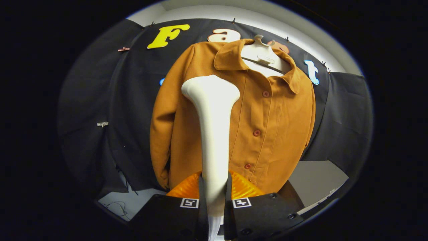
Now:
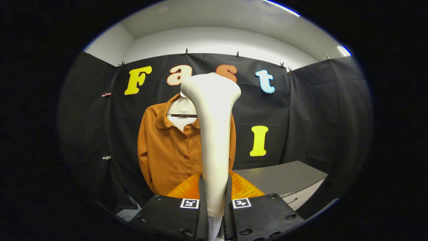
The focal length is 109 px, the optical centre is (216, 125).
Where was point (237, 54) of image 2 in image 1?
[287, 38]
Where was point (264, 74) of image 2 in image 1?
[311, 65]
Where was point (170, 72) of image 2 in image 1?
[213, 32]
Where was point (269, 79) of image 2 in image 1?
[315, 72]
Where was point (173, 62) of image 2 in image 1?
[217, 26]
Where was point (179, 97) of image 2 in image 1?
[253, 42]
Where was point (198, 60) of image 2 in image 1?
[247, 30]
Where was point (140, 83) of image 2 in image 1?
[171, 38]
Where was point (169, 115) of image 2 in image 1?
[240, 56]
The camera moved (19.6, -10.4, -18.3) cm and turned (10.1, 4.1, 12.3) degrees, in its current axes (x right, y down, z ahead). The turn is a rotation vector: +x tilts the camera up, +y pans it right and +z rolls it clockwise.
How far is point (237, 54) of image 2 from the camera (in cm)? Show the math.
In image 1: (287, 38)
Lens distortion: too large to triangulate
Depth ≈ 87.3 cm
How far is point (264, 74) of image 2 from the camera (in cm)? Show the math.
In image 1: (311, 65)
Lens distortion: too large to triangulate
Depth ≈ 86.8 cm
